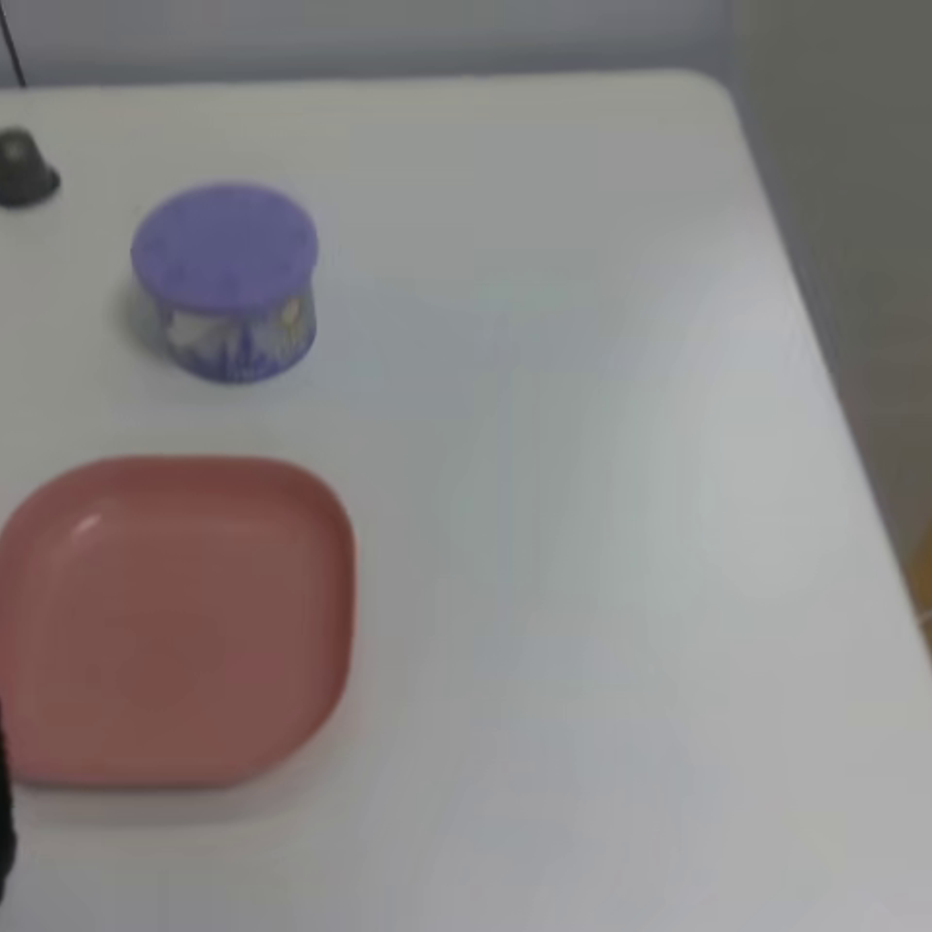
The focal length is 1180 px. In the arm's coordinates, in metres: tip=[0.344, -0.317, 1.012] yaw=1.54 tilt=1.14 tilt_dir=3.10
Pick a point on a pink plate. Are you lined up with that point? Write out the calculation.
Pink plate: pixel (160, 635)
Where the gripper would land if lowered vertically: below the picture
Error right in the picture ≈ -0.104 m
Error up in the picture ≈ 0.195 m
Picture right, in the arm's axes = (cos(yaw), sin(yaw)) = (cos(1.54), sin(1.54)) = (0.031, 1.000)
Picture up, in the arm's axes = (-sin(yaw), cos(yaw)) = (-1.000, 0.031)
Move = error right × picture right + error up × picture up = -0.104 × (0.031, 1.000) + 0.195 × (-1.000, 0.031) = (-0.198, -0.098) m
New position = tip + move = (0.344, -0.317) + (-0.198, -0.098) = (0.146, -0.415) m
Length of the move = √((-0.198)² + (-0.098)²) = 0.221 m
Lined up (within 0.02 m)? 0.221 ≥ 0.02, so no
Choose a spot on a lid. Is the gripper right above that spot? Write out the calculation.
Lid: pixel (222, 251)
Where the gripper would land if lowered vertically: below the picture
Error right in the picture ≈ -0.093 m
Error up in the picture ≈ 0.344 m
Picture right, in the arm's axes = (cos(yaw), sin(yaw)) = (cos(1.54), sin(1.54)) = (0.031, 1.000)
Picture up, in the arm's axes = (-sin(yaw), cos(yaw)) = (-1.000, 0.031)
Move = error right × picture right + error up × picture up = -0.093 × (0.031, 1.000) + 0.344 × (-1.000, 0.031) = (-0.347, -0.082) m
New position = tip + move = (0.344, -0.317) + (-0.347, -0.082) = (-0.003, -0.399) m
Length of the move = √((-0.347)² + (-0.082)²) = 0.357 m
Lined up (within 0.02 m)? 0.357 ≥ 0.02, so no
